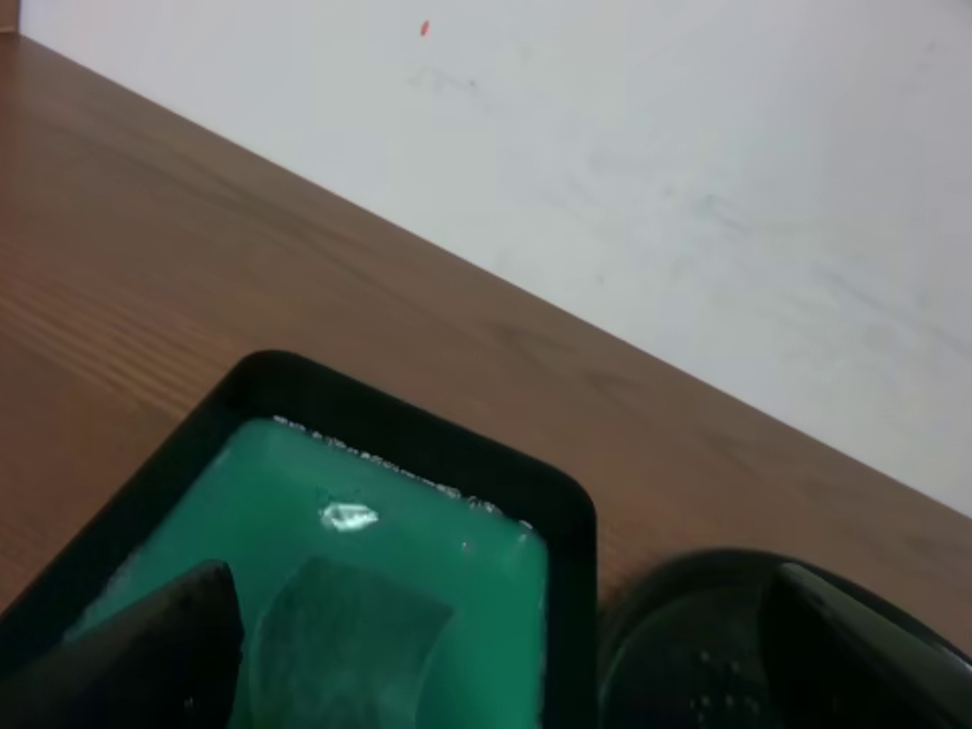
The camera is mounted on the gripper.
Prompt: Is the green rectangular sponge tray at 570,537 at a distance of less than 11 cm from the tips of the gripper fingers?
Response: No

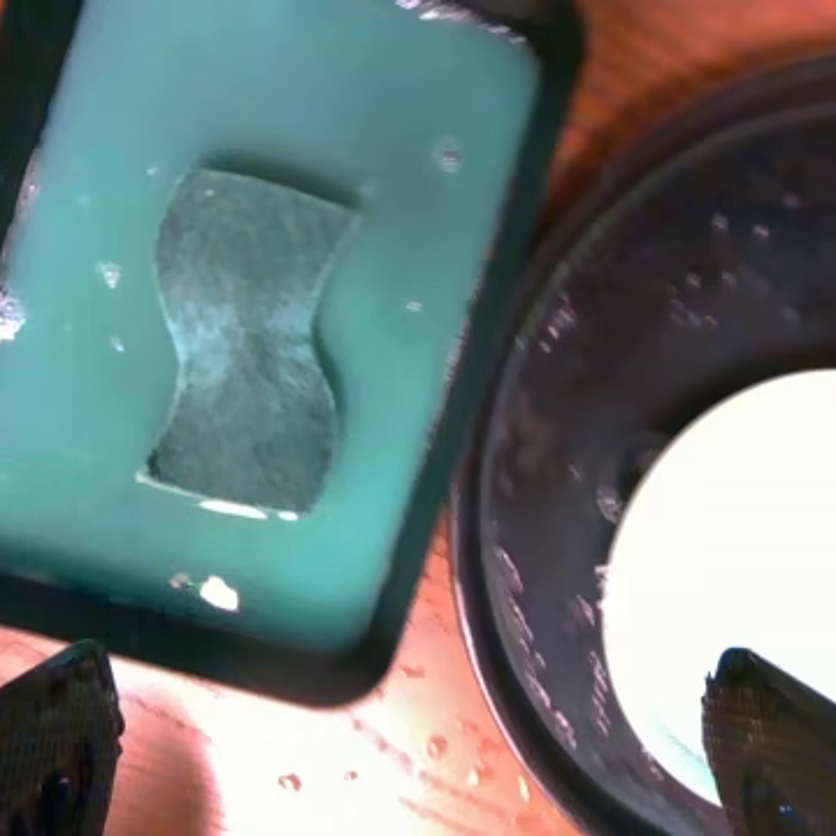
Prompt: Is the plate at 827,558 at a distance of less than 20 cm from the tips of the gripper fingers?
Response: No

